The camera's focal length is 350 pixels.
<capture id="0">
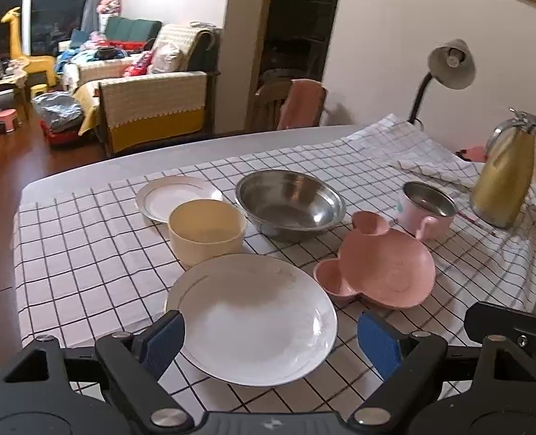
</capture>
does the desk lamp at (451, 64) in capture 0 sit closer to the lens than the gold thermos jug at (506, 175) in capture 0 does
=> No.
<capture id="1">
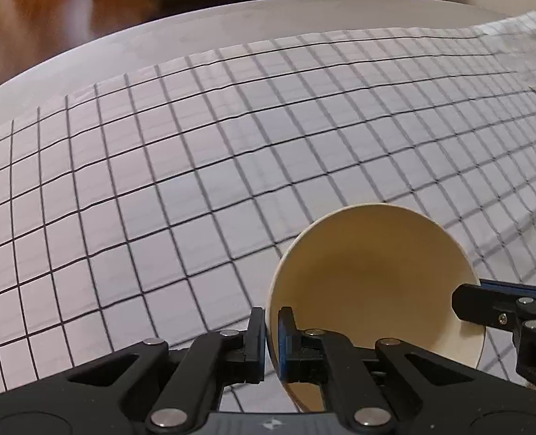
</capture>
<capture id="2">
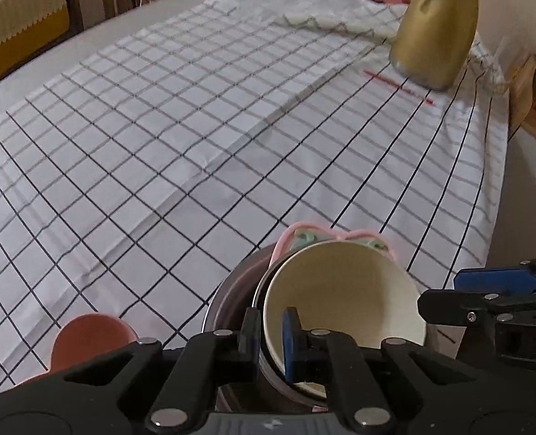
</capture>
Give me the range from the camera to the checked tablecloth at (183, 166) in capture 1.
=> 32.4 cm.
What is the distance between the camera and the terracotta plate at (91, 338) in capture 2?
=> It's about 22.7 cm away.
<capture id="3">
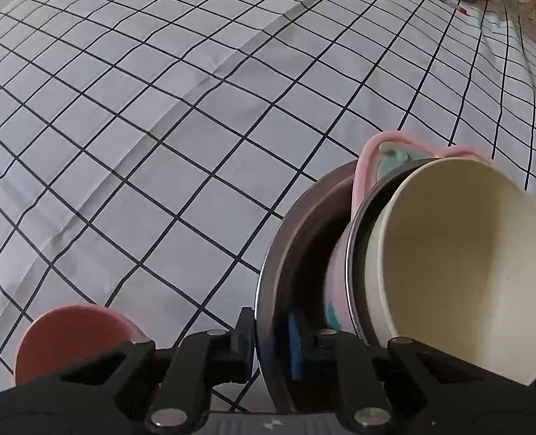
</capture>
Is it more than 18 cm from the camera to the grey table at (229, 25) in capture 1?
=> Yes.
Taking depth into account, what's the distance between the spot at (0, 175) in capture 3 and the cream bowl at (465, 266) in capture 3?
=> Close to 32.8 cm.
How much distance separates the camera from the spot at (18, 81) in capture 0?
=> I'd say 251.2 cm.
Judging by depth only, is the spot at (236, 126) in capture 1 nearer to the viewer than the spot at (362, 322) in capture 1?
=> No.
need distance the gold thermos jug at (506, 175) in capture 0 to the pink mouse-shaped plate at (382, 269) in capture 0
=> Best guess: 45.0 cm.
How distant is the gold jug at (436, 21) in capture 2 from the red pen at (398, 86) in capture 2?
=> Looks like 14.3 cm.
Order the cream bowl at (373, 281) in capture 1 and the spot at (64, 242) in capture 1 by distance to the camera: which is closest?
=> The cream bowl at (373, 281) in capture 1 is nearer the lens.
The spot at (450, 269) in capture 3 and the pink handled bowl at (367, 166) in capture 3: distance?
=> They're about 7.0 cm apart.
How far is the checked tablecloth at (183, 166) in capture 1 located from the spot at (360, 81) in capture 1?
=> 24.5 cm
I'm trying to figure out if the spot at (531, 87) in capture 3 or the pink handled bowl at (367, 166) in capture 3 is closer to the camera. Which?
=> The pink handled bowl at (367, 166) in capture 3 is nearer.
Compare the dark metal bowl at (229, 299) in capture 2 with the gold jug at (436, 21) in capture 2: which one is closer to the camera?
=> The dark metal bowl, I think.
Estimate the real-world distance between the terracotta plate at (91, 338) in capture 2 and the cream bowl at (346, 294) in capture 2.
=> That's roughly 20.0 cm.
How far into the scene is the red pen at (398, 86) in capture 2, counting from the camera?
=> Maybe 55.6 cm.
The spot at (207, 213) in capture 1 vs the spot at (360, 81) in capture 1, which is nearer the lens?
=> Closer: the spot at (207, 213) in capture 1
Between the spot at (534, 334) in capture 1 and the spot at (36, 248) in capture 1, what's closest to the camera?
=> I'd say the spot at (534, 334) in capture 1.
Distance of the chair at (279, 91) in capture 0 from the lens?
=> It's about 142.6 cm away.
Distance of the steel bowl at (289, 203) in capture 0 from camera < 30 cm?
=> No.
